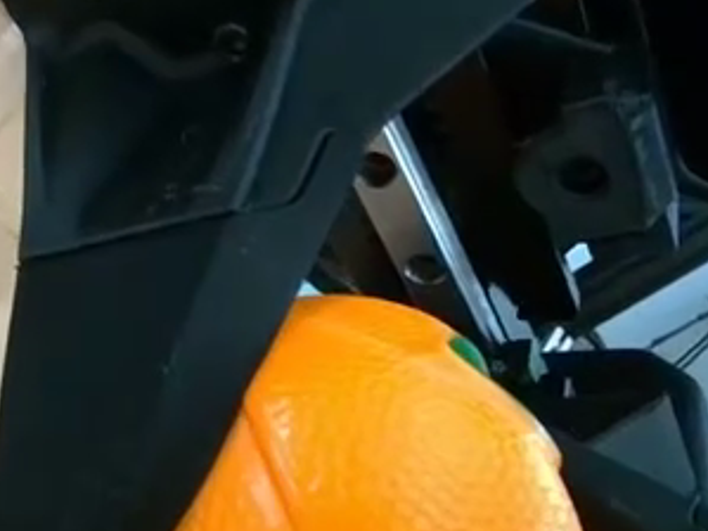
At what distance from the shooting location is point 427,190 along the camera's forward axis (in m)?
0.126

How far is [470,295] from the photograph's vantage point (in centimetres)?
13.5

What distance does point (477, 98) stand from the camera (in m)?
0.119

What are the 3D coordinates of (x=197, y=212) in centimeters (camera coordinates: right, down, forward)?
(-1.5, -0.5, 7.2)

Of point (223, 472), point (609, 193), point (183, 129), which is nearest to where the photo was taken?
point (223, 472)

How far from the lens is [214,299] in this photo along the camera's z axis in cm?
6.8

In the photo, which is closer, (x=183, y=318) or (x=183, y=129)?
(x=183, y=318)

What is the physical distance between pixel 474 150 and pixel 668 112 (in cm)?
2.8

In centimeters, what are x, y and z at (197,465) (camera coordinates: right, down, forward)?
(-1.4, 1.7, 6.5)

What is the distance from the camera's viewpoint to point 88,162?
0.087m

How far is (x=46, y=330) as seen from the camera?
72 mm

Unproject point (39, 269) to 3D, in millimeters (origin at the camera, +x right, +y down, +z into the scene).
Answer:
(-33, 0, 77)

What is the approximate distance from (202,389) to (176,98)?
42 mm

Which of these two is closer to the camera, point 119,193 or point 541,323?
point 119,193

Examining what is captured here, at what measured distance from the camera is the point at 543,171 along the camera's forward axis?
124 mm

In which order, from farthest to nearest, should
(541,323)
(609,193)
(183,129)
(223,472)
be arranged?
(541,323), (609,193), (183,129), (223,472)

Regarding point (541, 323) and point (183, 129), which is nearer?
point (183, 129)

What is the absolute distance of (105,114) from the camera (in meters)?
0.092

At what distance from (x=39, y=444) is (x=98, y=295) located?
0.015 meters

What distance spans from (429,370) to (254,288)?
0.018m

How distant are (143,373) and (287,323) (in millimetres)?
16

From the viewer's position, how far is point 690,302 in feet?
9.719
